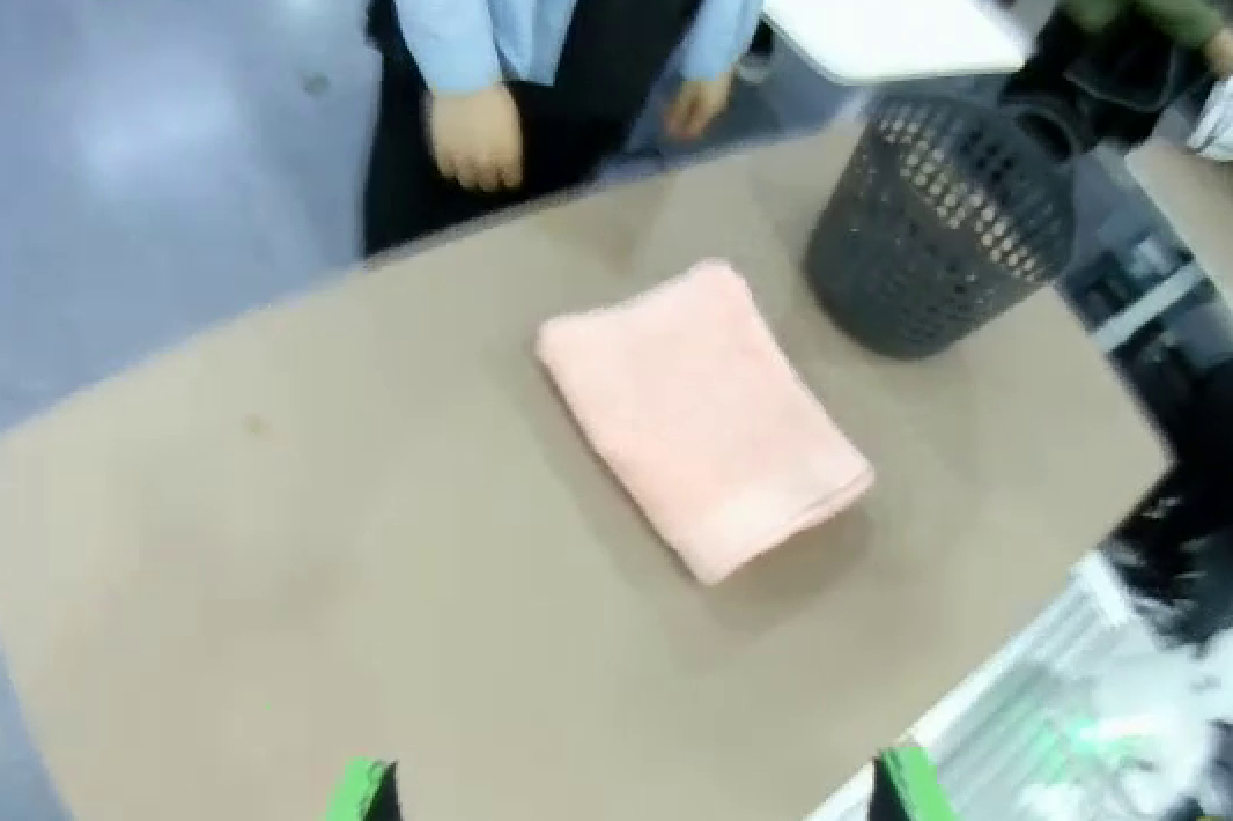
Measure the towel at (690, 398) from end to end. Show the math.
Actual size ~ 24.0 cm
Endpoints: (625, 301), (786, 539)
Apparent size = sqrt((786 - 625)**2 + (539 - 301)**2) = 287 px
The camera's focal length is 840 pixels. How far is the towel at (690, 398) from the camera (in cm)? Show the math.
Depth = focal length * actual size / apparent size = 840 * 24.0 / 287 = 70.2 cm
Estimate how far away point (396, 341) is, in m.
0.673
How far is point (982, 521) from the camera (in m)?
0.804
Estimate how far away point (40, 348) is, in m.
1.413
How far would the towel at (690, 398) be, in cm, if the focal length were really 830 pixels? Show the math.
Depth = focal length * actual size / apparent size = 830 * 24.0 / 287 = 69.4 cm
